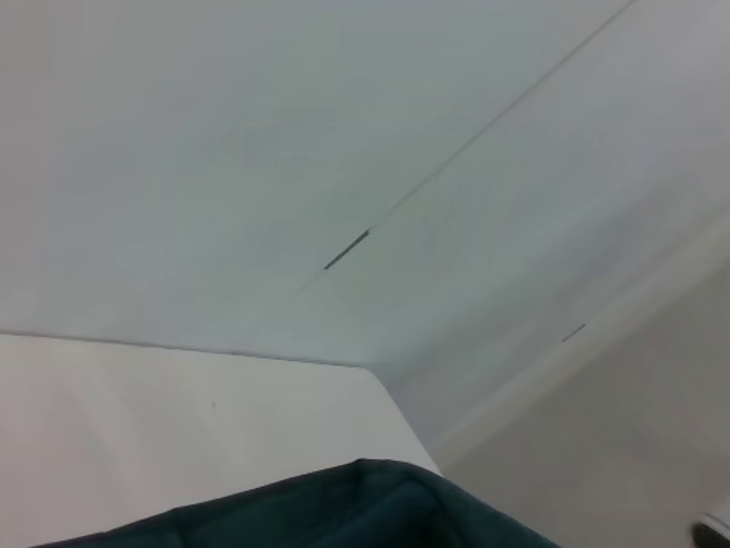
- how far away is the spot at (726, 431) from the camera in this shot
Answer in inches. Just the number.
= 57.8
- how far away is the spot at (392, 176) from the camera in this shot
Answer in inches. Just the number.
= 23.2
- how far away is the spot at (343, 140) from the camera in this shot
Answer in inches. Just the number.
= 20.5
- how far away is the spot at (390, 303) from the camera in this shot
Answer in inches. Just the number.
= 31.2
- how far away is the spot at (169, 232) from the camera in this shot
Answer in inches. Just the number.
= 19.9
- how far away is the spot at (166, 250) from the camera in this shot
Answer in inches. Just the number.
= 20.5
